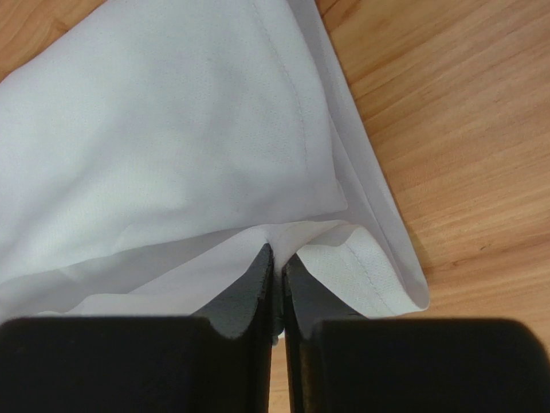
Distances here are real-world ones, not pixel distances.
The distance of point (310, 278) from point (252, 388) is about 4.3 centimeters.
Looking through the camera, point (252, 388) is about 6.7 centimeters away.
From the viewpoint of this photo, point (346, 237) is 17.0 centimeters away.
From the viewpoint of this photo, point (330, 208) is 17.1 centimeters away.
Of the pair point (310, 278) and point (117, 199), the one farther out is point (117, 199).
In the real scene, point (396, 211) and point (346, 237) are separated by 2.6 centimeters, point to point.
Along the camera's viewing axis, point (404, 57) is 13.6 centimeters out.
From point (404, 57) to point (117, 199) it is 16.0 centimeters.
